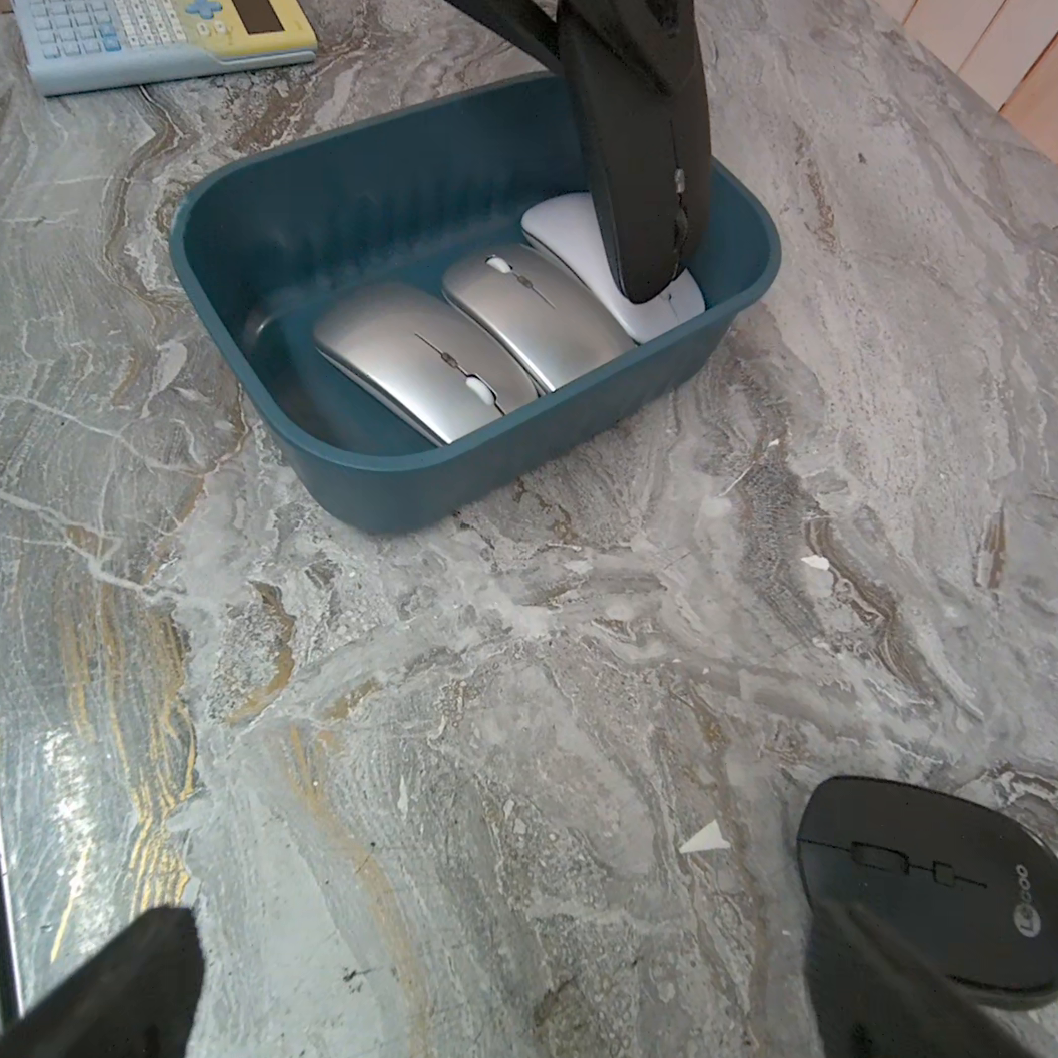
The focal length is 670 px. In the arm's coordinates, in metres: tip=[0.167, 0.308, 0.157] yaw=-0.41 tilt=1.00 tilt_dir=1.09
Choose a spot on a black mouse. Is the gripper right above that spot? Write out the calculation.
Black mouse: pixel (938, 892)
Where the gripper would land: (459, 961)
Error right in the image ≈ 0.157 m
Error up in the image ≈ 0.020 m
Image right, in the arm's axes = (cos(yaw), sin(yaw)) = (cos(-0.41), sin(-0.41)) = (0.917, -0.399)
Image up, in the arm's axes = (-sin(yaw), cos(yaw)) = (0.399, 0.917)
Move = error right × image right + error up × image up = 0.157 × (0.917, -0.399) + 0.020 × (0.399, 0.917) = (0.152, -0.044) m
Goal = tip + move = (0.167, 0.308) + (0.152, -0.044) = (0.319, 0.264) m
Distance to move = √(0.152² + (-0.044)²) = 0.158 m
Lined up (within 0.02 m)? 0.158 ≥ 0.02, so no
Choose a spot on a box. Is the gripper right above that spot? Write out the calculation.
Box: pixel (417, 475)
Where the gripper would land: (459, 961)
Error right in the image ≈ -0.024 m
Error up in the image ≈ 0.132 m
Image right, in the arm's axes = (cos(yaw), sin(yaw)) = (cos(-0.41), sin(-0.41)) = (0.917, -0.399)
Image up, in the arm's axes = (-sin(yaw), cos(yaw)) = (0.399, 0.917)
Move = error right × image right + error up × image up = -0.024 × (0.917, -0.399) + 0.132 × (0.399, 0.917) = (0.031, 0.131) m
Goal = tip + move = (0.167, 0.308) + (0.031, 0.131) = (0.198, 0.439) m
Distance to move = √(0.031² + 0.131²) = 0.135 m
Lined up (within 0.02 m)? 0.135 ≥ 0.02, so no
